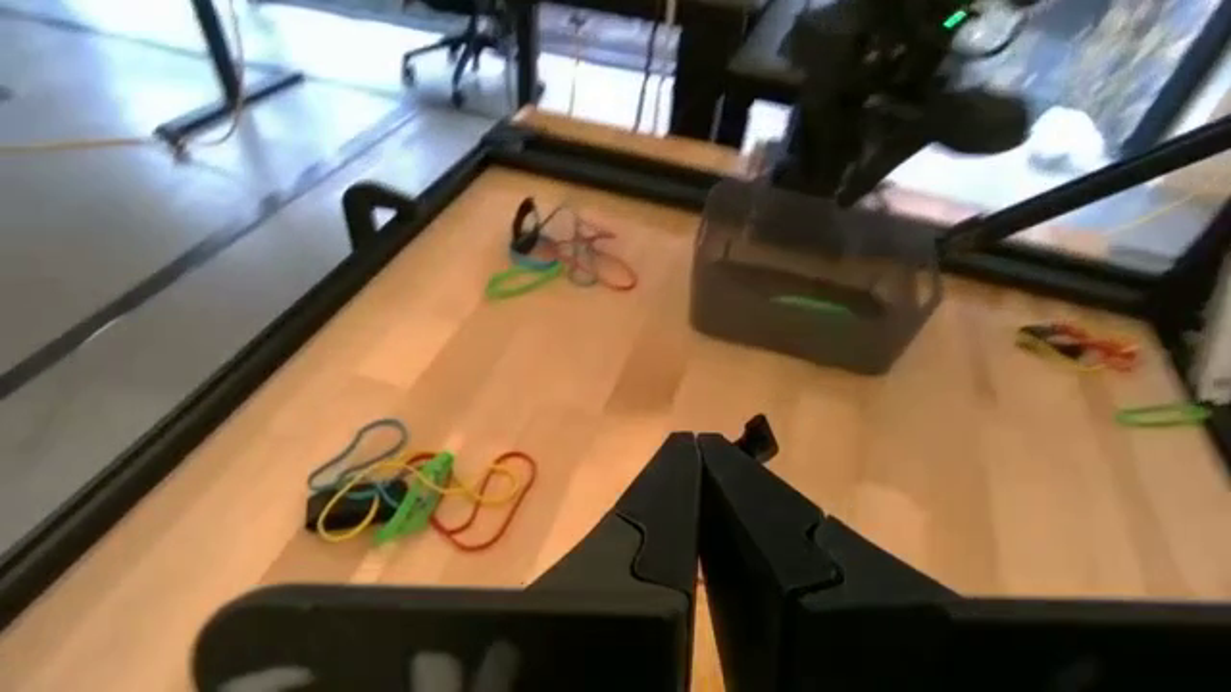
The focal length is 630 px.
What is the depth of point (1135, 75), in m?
2.665
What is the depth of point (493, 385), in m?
0.472
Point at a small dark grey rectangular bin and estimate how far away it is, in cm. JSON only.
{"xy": [843, 314], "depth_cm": 48.6}
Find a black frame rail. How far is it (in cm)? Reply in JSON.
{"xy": [1035, 270], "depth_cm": 63.5}
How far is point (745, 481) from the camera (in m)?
0.085
